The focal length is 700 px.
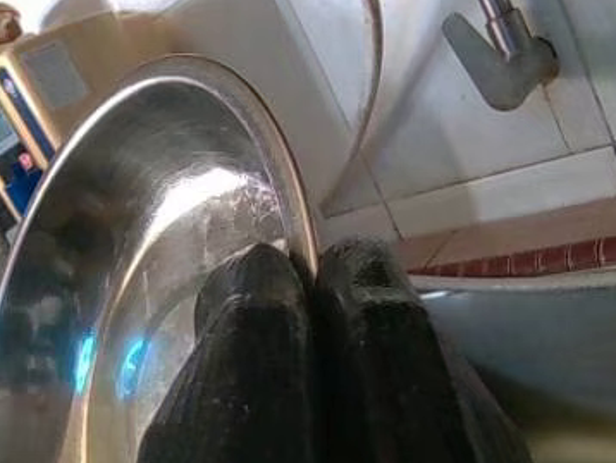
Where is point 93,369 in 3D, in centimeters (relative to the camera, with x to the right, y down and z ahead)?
(-6.8, 4.4, 21.4)

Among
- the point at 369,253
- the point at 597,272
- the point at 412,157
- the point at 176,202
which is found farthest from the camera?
the point at 412,157

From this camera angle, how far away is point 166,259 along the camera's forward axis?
0.20 m

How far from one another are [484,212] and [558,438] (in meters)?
0.17

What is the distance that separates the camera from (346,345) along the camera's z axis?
73 mm

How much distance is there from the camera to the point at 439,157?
552 millimetres

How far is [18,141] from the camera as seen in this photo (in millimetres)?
543

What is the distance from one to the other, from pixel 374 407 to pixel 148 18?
0.59 meters

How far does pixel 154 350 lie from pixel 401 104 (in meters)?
0.39

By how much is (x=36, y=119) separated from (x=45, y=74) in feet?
0.11

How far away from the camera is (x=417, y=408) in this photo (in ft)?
0.21

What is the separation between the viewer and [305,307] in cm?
8.2

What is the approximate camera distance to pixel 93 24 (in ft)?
1.80

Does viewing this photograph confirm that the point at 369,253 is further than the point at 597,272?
No

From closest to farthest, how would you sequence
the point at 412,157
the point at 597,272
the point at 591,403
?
the point at 597,272 → the point at 591,403 → the point at 412,157

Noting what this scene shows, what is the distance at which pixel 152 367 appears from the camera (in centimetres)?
19.6

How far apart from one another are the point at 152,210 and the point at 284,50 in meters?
0.41

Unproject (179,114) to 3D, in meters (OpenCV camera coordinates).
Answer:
(-0.032, -0.029, 0.168)

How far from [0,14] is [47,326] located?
542 mm

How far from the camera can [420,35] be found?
51.0 cm

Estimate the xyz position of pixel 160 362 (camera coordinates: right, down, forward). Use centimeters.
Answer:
(-4.2, 3.7, 19.3)

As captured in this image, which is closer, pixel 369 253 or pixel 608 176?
pixel 369 253

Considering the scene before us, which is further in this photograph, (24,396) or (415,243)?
(415,243)
